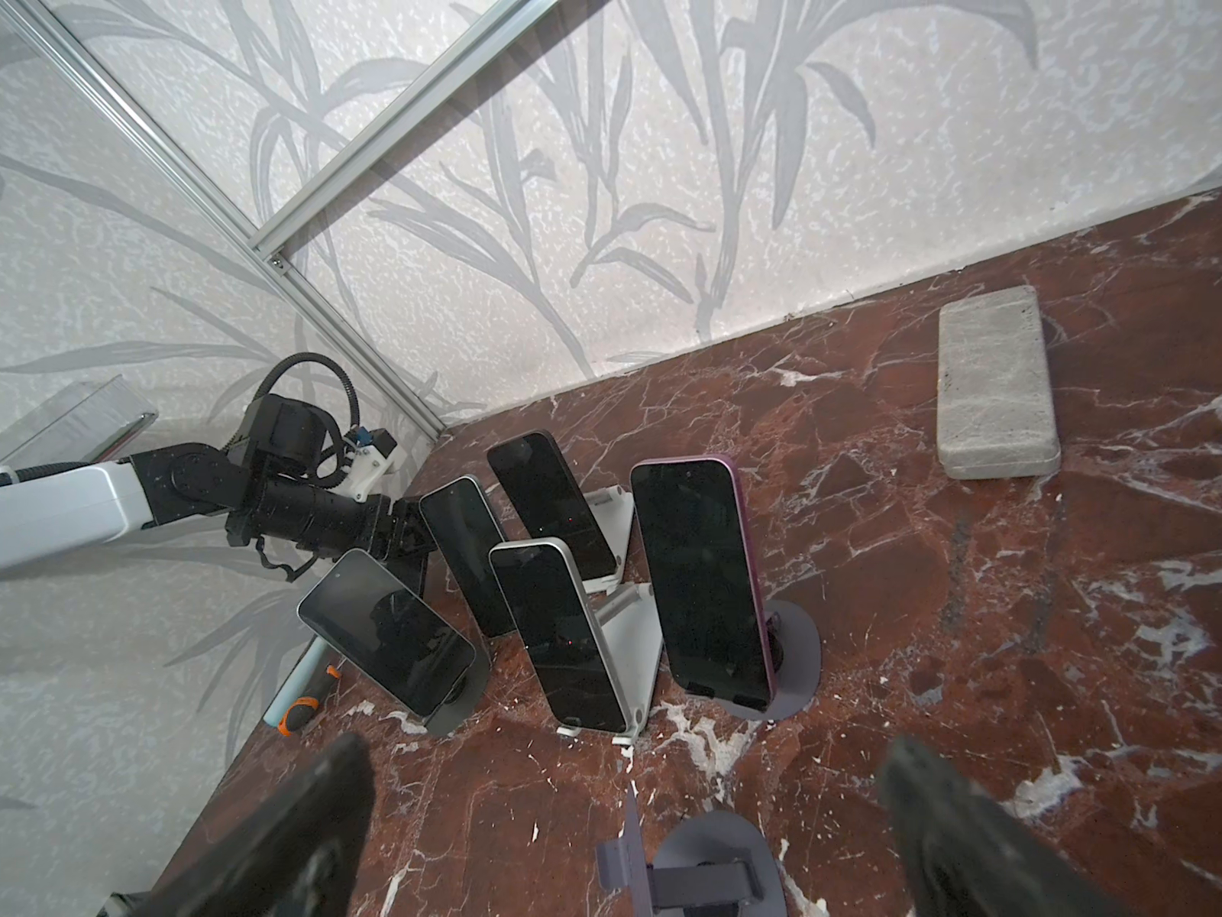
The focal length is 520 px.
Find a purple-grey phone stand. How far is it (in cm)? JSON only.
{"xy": [712, 867], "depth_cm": 28.1}
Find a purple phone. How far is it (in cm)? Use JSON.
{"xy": [687, 491], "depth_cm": 29.7}
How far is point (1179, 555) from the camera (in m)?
0.283
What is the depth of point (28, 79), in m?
0.643
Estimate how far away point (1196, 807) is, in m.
0.225
